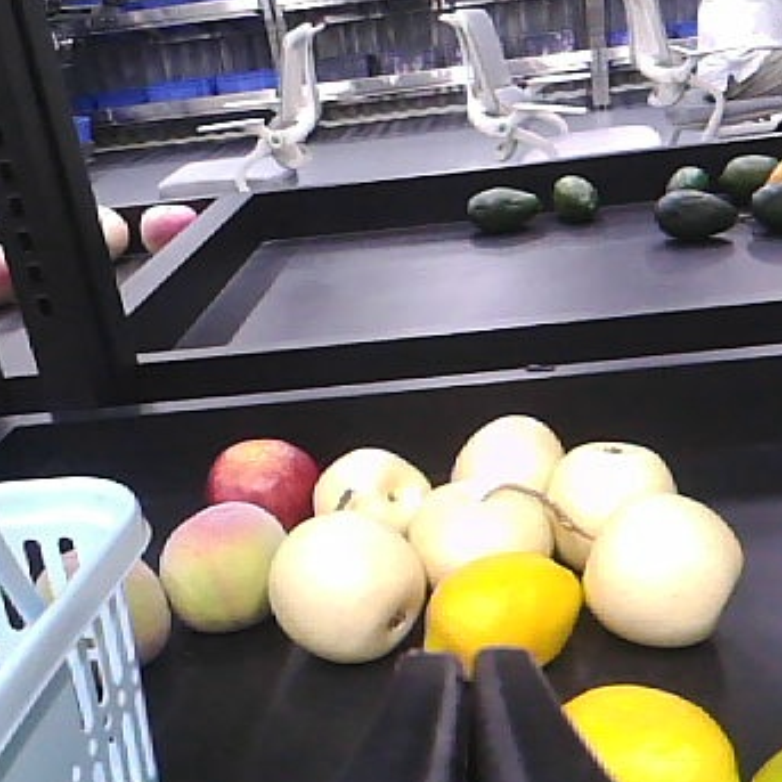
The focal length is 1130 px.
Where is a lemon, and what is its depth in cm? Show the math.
Location: (511, 600)
Edges: (427, 614), (580, 605)
Span in pixels = sqrt((580 - 427)^2 + (614 - 605)^2) = 153 px
Physical span ≈ 8.0 cm
Distance from the camera = focal length * physical span / span in pixels = 1130 * 8.0 / 153 = 59.1 cm
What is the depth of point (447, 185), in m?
1.57
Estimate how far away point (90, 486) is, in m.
0.50
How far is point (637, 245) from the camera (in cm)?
135.0
